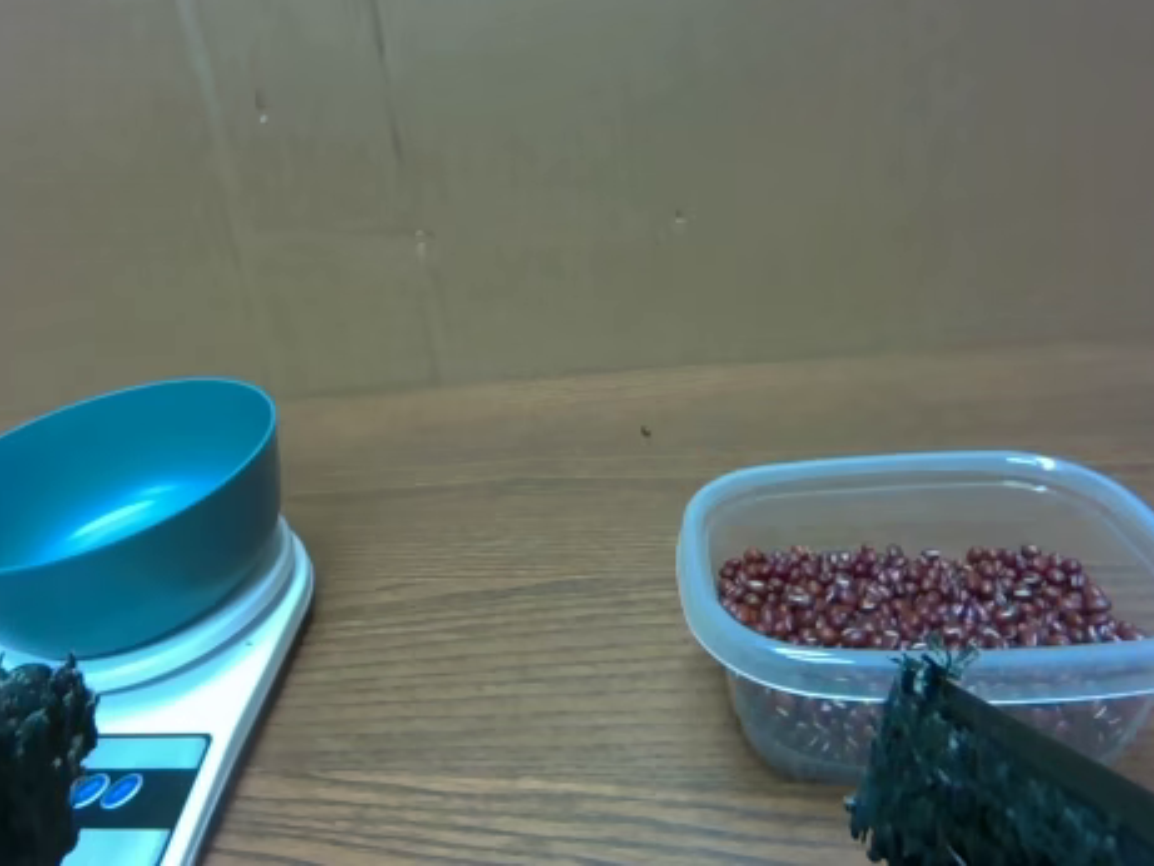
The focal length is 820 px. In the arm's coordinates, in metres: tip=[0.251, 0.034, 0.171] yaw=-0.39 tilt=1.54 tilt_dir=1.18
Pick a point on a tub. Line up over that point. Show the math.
Tub: pixel (947, 471)
Where the gripper would land: below the picture
Error right in the picture: about 0.166 m
Error up in the picture: about 0.208 m
Picture right, in the arm's axes = (cos(yaw), sin(yaw)) = (cos(-0.39), sin(-0.39)) = (0.925, -0.380)
Picture up, in the arm's axes = (-sin(yaw), cos(yaw)) = (0.380, 0.925)
Move = error right * picture right + error up * picture up = 0.166 * (0.925, -0.380) + 0.208 * (0.380, 0.925) = (0.233, 0.129) m
Target = tip + move = (0.251, 0.034) + (0.233, 0.129) = (0.484, 0.163) m
Length of the move = sqrt(0.233^2 + 0.129^2) = 0.266 m
Lined up already (within 0.02 m)? 0.266 >= 0.02, so no
